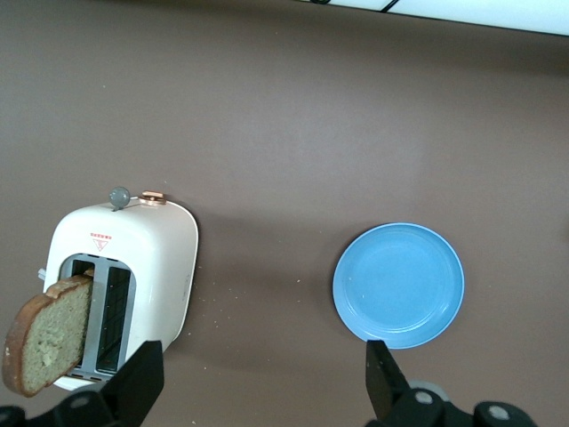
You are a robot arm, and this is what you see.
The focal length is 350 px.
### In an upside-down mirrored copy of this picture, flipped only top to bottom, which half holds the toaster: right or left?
Left

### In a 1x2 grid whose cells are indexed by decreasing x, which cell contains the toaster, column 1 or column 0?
Column 1

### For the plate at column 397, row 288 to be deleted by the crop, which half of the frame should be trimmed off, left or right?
Right

